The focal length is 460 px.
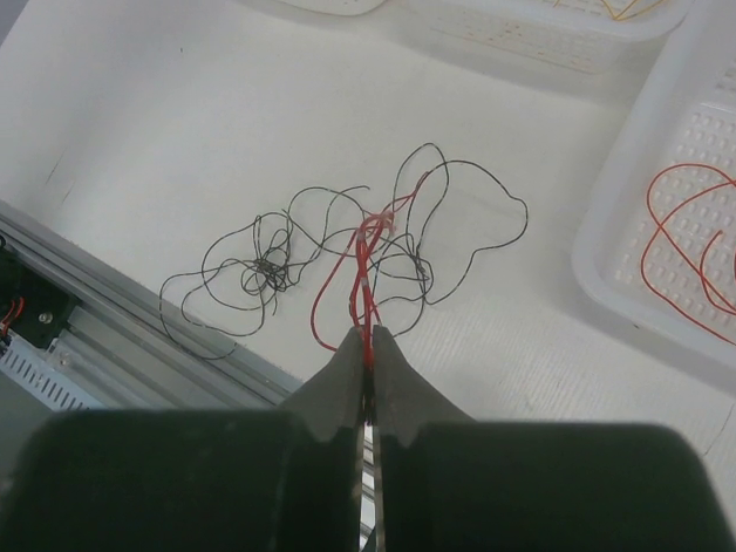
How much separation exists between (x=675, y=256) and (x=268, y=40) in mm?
482

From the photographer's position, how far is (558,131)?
433 millimetres

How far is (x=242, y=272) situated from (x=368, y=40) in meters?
0.29

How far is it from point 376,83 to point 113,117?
0.34 metres

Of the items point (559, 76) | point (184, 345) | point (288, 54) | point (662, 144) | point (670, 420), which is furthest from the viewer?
point (288, 54)

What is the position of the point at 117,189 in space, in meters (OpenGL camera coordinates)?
(-0.298, 0.103, -0.544)

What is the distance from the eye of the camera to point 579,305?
39.6cm

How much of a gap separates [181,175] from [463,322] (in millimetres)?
358

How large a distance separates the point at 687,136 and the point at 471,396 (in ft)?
0.98

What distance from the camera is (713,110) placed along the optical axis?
39.8 cm

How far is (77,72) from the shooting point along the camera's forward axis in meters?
0.60

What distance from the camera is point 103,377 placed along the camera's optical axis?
0.49 m

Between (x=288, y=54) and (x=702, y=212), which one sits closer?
(x=702, y=212)

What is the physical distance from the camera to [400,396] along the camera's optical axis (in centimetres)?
8.5

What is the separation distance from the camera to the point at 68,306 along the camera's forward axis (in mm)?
516

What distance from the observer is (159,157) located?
539mm

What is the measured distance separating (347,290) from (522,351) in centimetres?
17.1

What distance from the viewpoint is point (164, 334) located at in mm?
490

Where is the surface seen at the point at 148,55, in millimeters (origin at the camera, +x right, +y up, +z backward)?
(-277, 277, -577)

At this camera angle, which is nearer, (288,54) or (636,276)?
(636,276)

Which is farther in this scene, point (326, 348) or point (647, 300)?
point (326, 348)

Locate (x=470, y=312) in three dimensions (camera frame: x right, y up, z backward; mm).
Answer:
(94, -33, -417)

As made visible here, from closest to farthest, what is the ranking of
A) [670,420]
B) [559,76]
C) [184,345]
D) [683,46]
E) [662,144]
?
[683,46], [670,420], [662,144], [559,76], [184,345]
